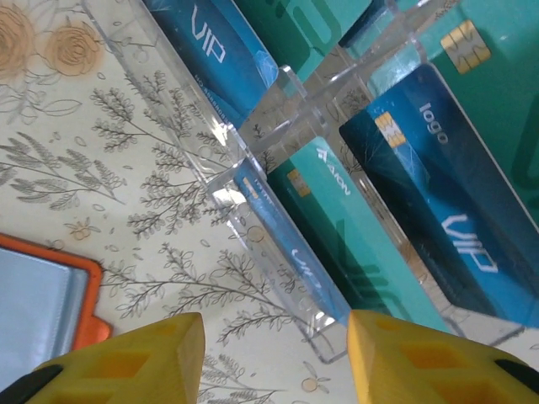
you're the gripper. is the credit cards at (438, 194) less than 4.9 inches from your fingertips? Return JSON.
=> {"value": true}
